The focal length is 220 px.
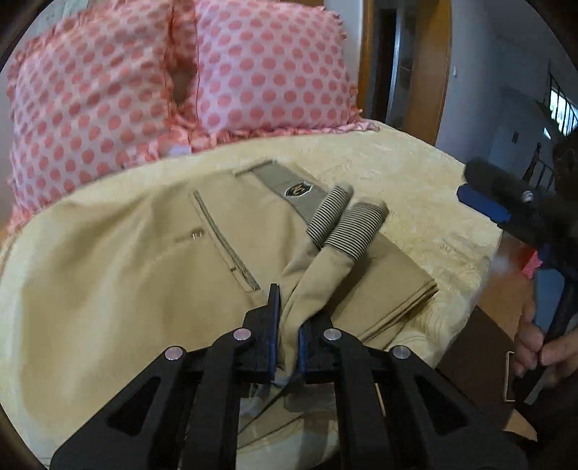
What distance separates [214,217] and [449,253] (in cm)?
22.7

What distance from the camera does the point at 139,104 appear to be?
295 millimetres

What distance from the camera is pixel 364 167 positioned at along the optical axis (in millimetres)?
317

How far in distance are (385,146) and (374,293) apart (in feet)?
1.304

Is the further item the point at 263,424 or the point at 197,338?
the point at 197,338

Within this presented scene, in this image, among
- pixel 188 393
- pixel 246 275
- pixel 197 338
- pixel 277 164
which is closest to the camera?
pixel 188 393

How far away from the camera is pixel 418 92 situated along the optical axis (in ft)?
3.968

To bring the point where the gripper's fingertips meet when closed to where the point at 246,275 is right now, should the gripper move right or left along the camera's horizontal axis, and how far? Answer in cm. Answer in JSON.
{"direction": "left", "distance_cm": 2.8}

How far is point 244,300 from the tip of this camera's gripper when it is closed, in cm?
2.8

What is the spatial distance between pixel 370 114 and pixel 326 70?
2255 millimetres

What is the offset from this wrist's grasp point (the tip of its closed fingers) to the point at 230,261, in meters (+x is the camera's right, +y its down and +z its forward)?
(-0.041, -0.017, 0.022)

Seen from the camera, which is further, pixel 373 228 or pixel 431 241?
pixel 431 241

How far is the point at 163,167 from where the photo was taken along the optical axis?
0.310 meters

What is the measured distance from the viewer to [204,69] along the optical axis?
0.351 meters

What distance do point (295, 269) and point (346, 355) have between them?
60mm

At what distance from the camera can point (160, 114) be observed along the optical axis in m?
0.335

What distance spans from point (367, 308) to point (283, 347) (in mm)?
58

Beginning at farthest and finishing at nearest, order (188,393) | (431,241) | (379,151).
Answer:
(379,151) → (431,241) → (188,393)

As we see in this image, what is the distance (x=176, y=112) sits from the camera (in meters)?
0.369

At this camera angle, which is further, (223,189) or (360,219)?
(223,189)

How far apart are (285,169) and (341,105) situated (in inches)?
14.07

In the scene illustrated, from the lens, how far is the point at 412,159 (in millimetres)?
376

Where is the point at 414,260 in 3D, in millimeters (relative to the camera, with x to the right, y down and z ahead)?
(109, 21, 170)

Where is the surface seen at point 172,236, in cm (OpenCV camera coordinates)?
(-9.6, 0.1, 16.6)

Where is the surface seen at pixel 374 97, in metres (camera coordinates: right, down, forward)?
(0.957, -1.535, 1.996)

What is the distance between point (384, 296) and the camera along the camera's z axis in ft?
0.400

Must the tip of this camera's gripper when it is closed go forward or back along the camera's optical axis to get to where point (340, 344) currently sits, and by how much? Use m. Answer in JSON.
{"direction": "back", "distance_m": 0.060}
